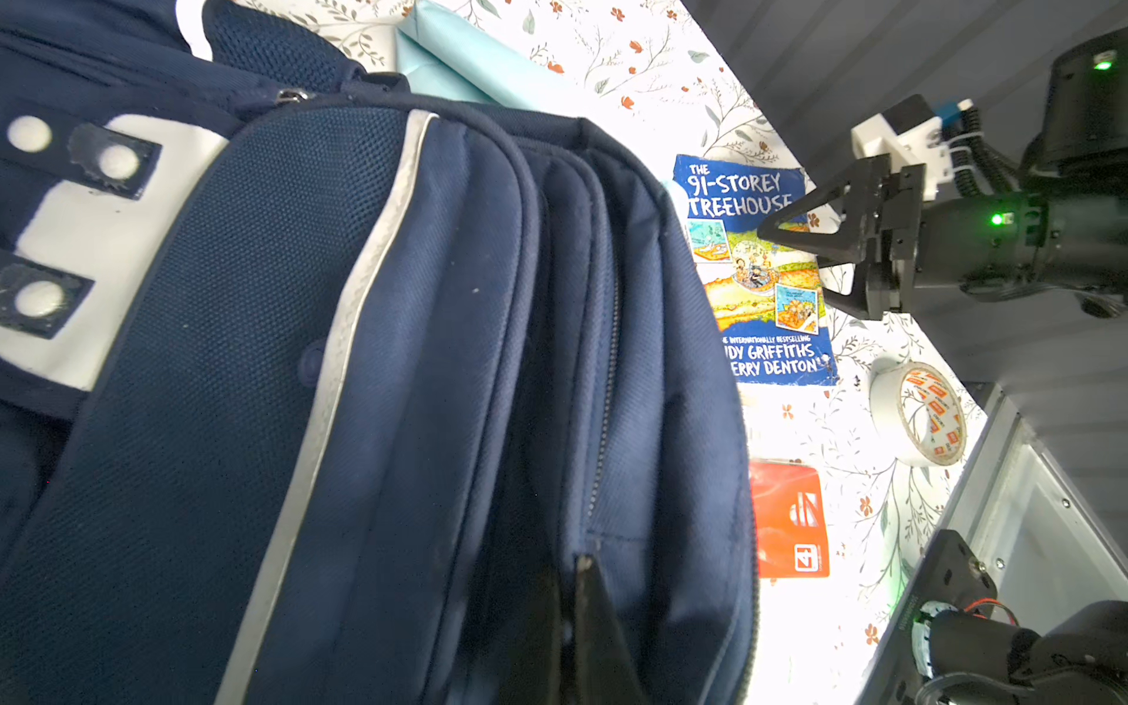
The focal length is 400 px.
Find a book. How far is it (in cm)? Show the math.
Pixel: (761, 280)
Endpoints: (734, 162), (771, 384)
Apparent size = √((771 - 734)² + (384 - 162)²) = 225 px
Actual size ≈ 19.0 cm
Depth = focal length · actual size / apparent size = 400 · 19.0 / 225 = 33.8 cm
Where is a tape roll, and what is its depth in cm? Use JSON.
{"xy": [914, 402], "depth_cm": 37.6}
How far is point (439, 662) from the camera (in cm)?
8.7
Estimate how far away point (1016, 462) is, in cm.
43.7
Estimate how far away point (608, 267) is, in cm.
10.9
